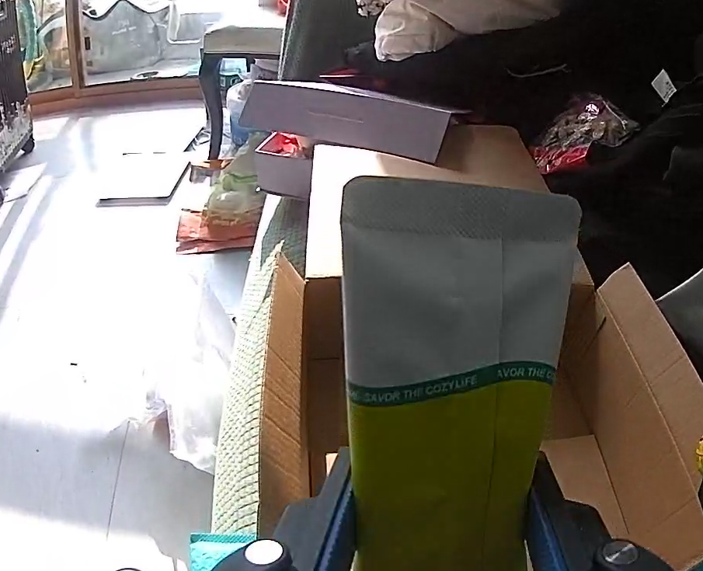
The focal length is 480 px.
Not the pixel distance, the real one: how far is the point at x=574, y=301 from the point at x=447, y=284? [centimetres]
around 31 cm
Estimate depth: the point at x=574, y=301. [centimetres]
around 36 cm
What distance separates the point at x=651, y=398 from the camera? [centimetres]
around 27 cm
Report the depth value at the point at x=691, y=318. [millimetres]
around 337 mm
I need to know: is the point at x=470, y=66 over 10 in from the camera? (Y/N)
Y
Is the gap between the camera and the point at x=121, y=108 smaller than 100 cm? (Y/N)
N
